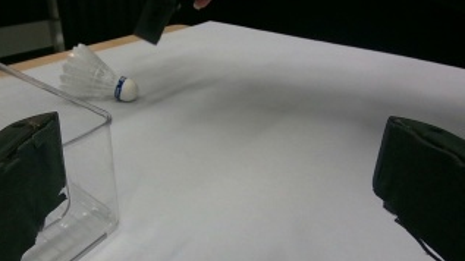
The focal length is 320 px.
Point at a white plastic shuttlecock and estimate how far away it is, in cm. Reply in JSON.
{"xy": [91, 81], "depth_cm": 35.0}
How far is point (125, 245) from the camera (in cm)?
18.7
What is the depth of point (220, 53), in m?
0.532
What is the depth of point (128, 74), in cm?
43.7
